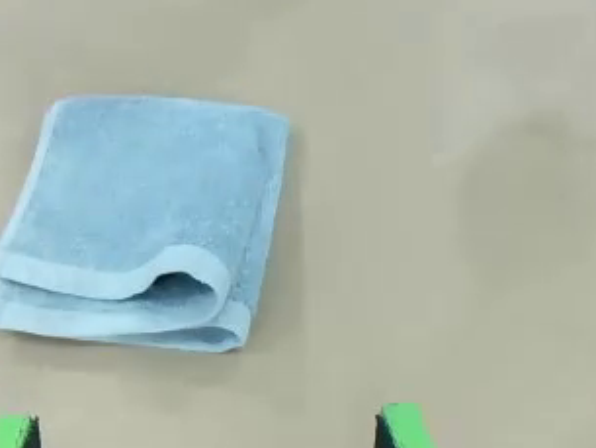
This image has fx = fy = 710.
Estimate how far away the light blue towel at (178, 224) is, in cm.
47.5
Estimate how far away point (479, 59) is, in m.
0.51
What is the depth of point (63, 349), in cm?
42.0
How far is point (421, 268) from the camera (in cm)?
42.3
